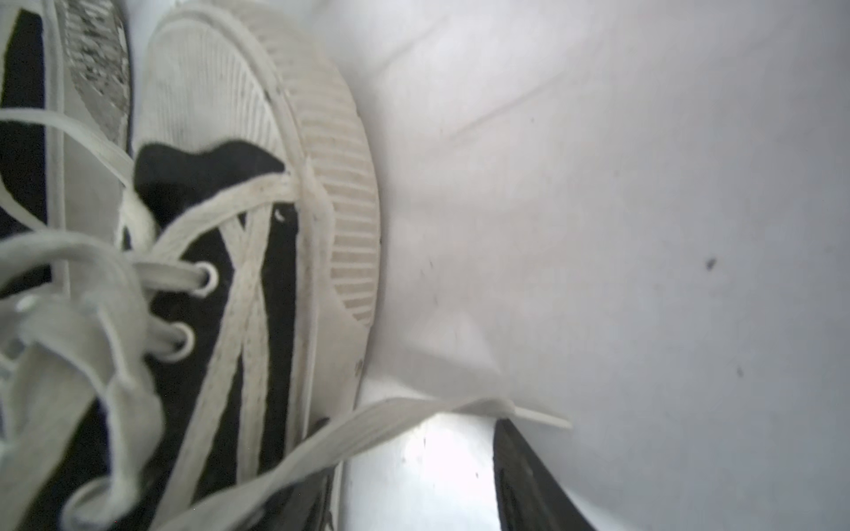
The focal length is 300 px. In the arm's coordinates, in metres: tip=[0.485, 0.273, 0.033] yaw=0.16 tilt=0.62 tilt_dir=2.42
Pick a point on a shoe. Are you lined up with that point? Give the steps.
Shoe: at (214, 336)
Spot straight below the gripper: (428, 417)
Gap right in the image ≈ -0.043 m
Gap up in the image ≈ 0.032 m
Image right, in the arm's axes = (cos(yaw), sin(yaw)) = (cos(0.16), sin(0.16)) = (0.987, 0.159)
Image up, in the arm's axes = (-sin(yaw), cos(yaw)) = (-0.159, 0.987)
Move = gap right × image right + gap up × image up = -0.043 × (0.987, 0.159) + 0.032 × (-0.159, 0.987) = (-0.048, 0.025) m
Target = tip + move = (0.485, 0.273) + (-0.048, 0.025) = (0.437, 0.298) m
Length of the move = √((-0.048)² + 0.025²) = 0.054 m
Lined up (within 0.02 m)? 0.054 ≥ 0.02, so no
